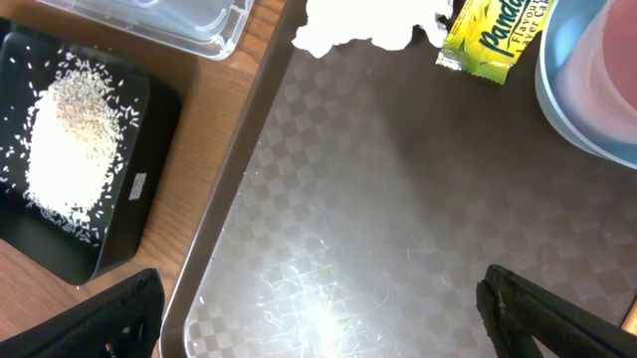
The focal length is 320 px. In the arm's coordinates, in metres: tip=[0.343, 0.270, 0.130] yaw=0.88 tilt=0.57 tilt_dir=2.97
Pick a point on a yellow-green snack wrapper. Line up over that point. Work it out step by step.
Yellow-green snack wrapper: at (496, 28)
Where the gripper would land: (376, 238)
Offset right in the image ≈ 0.076 m
Offset up in the image ≈ 0.133 m
Image right, in the arm's axes = (cos(yaw), sin(yaw)) = (cos(0.88), sin(0.88)) = (0.637, 0.771)
Image up, in the arm's axes = (-sin(yaw), cos(yaw)) = (-0.771, 0.637)
Move = offset right × image right + offset up × image up = 0.076 × (0.637, 0.771) + 0.133 × (-0.771, 0.637) = (-0.054, 0.143) m
Goal = tip + move = (0.343, 0.270) + (-0.054, 0.143) = (0.289, 0.413) m
Length of the move = √((-0.054)² + 0.143²) = 0.153 m
Lined up before moving (within 0.02 m)? 0.153 ≥ 0.02, so no
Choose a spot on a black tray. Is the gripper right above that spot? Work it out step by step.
Black tray: at (78, 260)
Where the gripper would land: (376, 238)
Offset right in the image ≈ -0.267 m
Offset up in the image ≈ -0.029 m
Image right, in the arm's axes = (cos(yaw), sin(yaw)) = (cos(0.88), sin(0.88)) = (0.637, 0.771)
Image up, in the arm's axes = (-sin(yaw), cos(yaw)) = (-0.771, 0.637)
Move = offset right × image right + offset up × image up = -0.267 × (0.637, 0.771) + (-0.029) × (-0.771, 0.637) = (-0.148, -0.224) m
Goal = tip + move = (0.343, 0.270) + (-0.148, -0.224) = (0.195, 0.046) m
Length of the move = √((-0.148)² + (-0.224)²) = 0.268 m
Lined up (within 0.02 m)? 0.268 ≥ 0.02, so no
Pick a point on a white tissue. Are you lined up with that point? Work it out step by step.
White tissue: at (343, 20)
Where the gripper would land: (376, 238)
Offset right in the image ≈ -0.016 m
Offset up in the image ≈ 0.145 m
Image right, in the arm's axes = (cos(yaw), sin(yaw)) = (cos(0.88), sin(0.88)) = (0.637, 0.771)
Image up, in the arm's axes = (-sin(yaw), cos(yaw)) = (-0.771, 0.637)
Move = offset right × image right + offset up × image up = -0.016 × (0.637, 0.771) + 0.145 × (-0.771, 0.637) = (-0.122, 0.080) m
Goal = tip + move = (0.343, 0.270) + (-0.122, 0.080) = (0.221, 0.350) m
Length of the move = √((-0.122)² + 0.080²) = 0.146 m
Lined up (within 0.02 m)? 0.146 ≥ 0.02, so no
